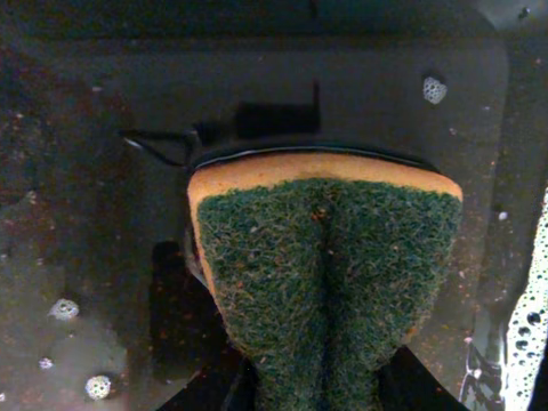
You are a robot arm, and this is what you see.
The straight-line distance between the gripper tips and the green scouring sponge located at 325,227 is 3.5 centimetres.
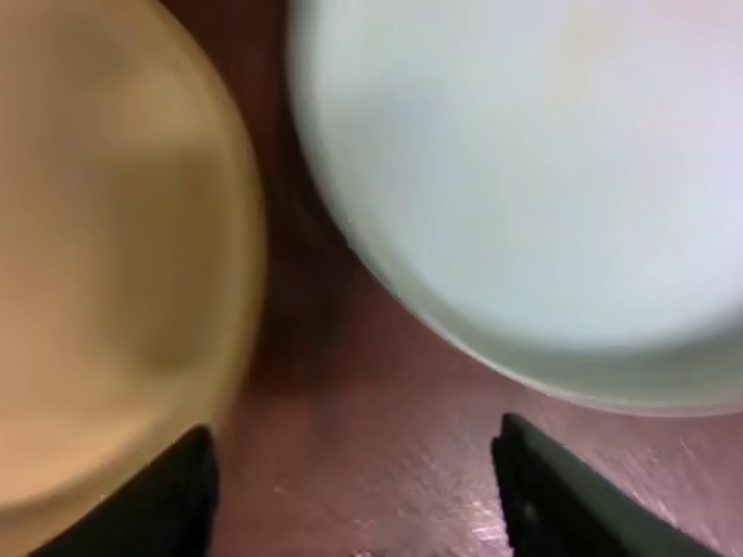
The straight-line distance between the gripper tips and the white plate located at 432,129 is 10.2 centimetres.
